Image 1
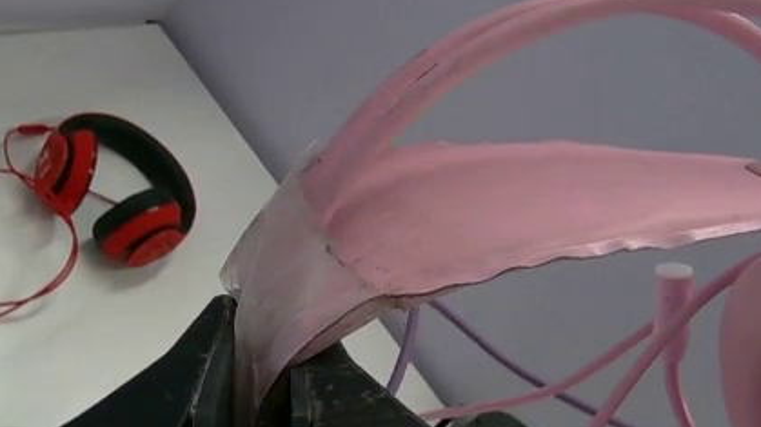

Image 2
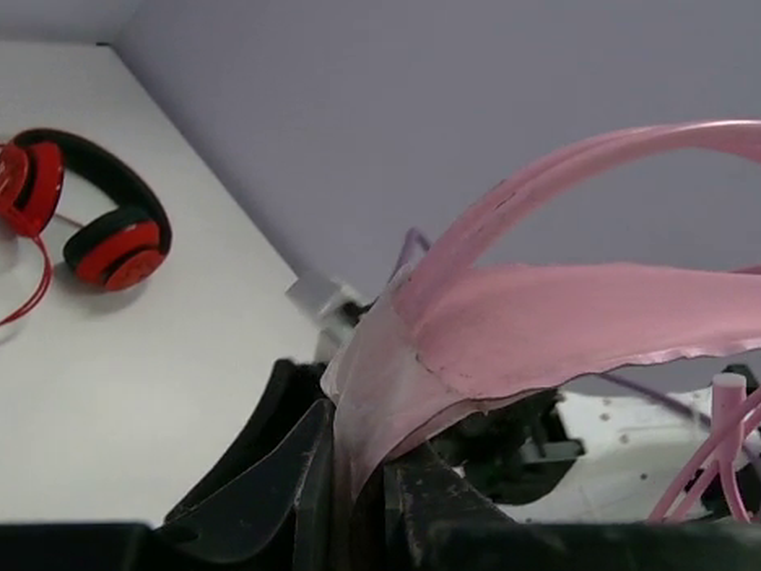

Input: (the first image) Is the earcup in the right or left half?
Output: left
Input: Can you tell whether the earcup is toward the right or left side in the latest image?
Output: left
